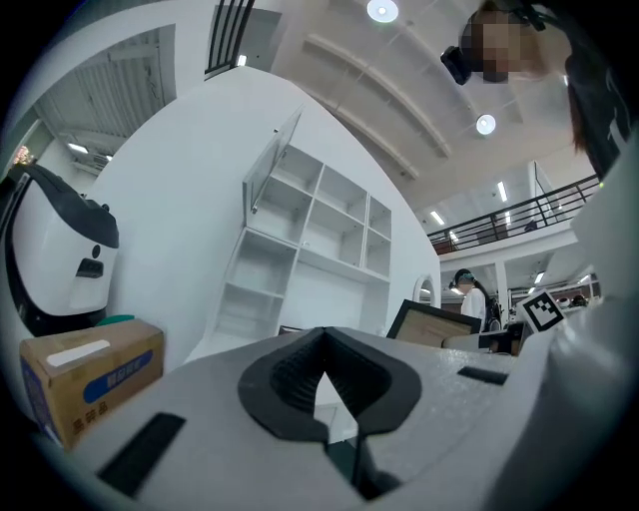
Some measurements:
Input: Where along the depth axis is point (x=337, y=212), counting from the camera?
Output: Approximately 0.94 m
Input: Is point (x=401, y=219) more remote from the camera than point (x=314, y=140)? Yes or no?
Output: Yes
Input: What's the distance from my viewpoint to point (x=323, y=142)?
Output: Approximately 1.31 m
